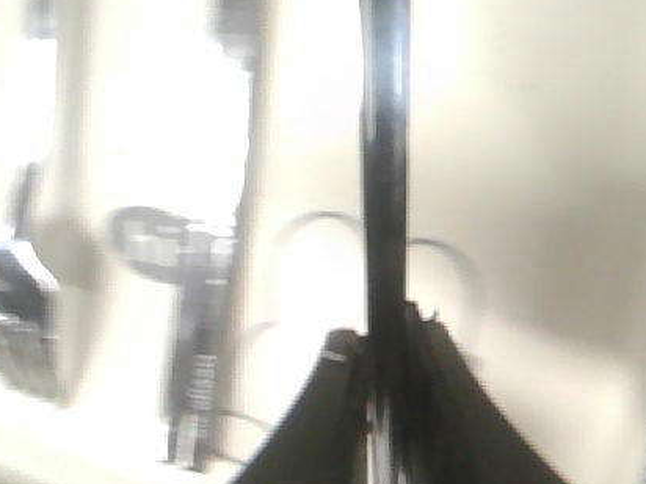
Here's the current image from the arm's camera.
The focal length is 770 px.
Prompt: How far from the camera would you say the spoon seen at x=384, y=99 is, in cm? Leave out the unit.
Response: 11.7

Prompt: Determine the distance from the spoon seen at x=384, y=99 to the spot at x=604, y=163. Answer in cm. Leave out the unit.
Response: 5.9

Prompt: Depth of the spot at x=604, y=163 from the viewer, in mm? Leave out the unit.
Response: 152

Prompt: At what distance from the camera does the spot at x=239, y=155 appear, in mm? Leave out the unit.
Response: 177

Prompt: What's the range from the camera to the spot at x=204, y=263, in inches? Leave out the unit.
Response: 7.4

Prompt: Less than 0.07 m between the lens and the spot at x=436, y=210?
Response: Nope.

